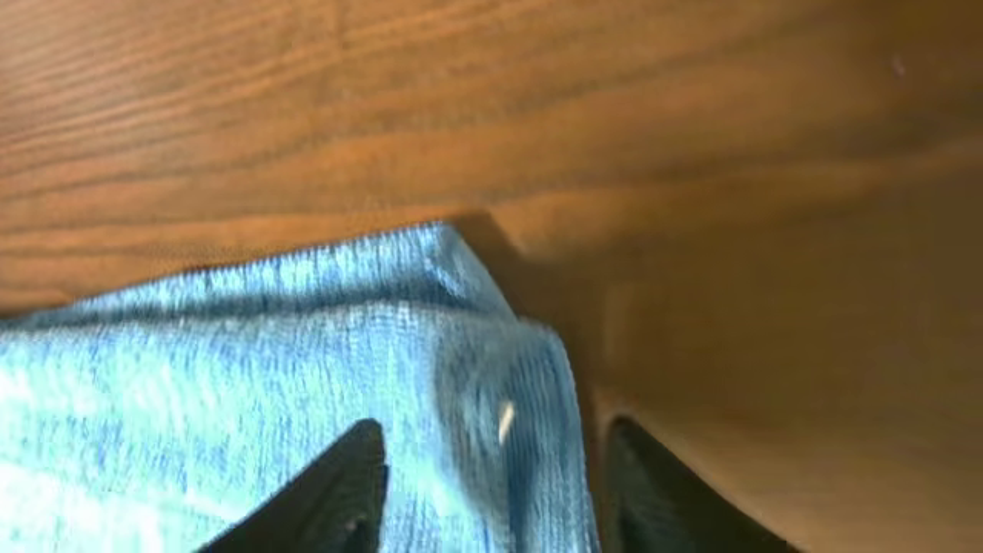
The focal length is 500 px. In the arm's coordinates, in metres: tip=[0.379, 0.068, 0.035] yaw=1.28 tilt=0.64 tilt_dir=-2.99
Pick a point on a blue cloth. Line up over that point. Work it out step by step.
Blue cloth: pixel (186, 383)
Going straight down, the gripper lands at: (521, 433)
Offset right in the image ≈ -0.107 m
Offset up in the image ≈ 0.010 m
Image right, in the arm's axes = (cos(yaw), sin(yaw)) = (cos(1.28), sin(1.28)) = (0.287, 0.958)
Image up, in the arm's axes = (-sin(yaw), cos(yaw)) = (-0.958, 0.287)
Move = offset right × image right + offset up × image up = -0.107 × (0.287, 0.958) + 0.010 × (-0.958, 0.287) = (-0.040, -0.100) m
Goal = tip + move = (0.379, 0.068) + (-0.040, -0.100) = (0.339, -0.032) m
Distance to move = √((-0.040)² + (-0.100)²) = 0.108 m
Lined up before moving (within 0.02 m)? 0.108 ≥ 0.02, so no
